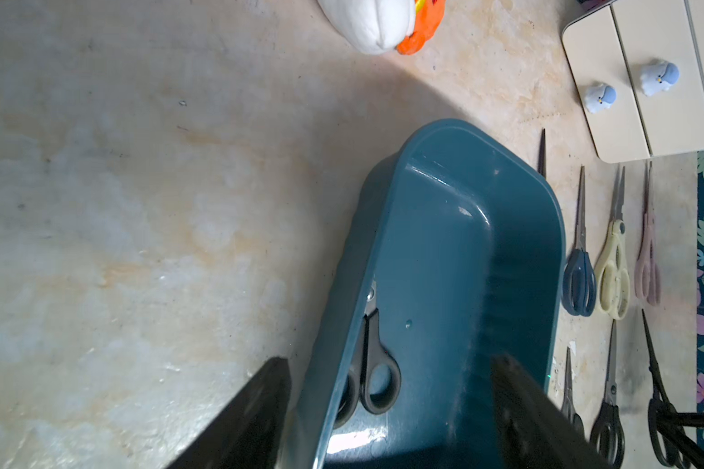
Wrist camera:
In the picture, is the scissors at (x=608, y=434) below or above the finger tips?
below

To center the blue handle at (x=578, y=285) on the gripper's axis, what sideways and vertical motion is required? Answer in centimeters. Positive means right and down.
21.0, 15.4

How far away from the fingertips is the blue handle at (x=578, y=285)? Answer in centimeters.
33.3

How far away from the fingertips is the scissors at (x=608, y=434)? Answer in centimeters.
44.3

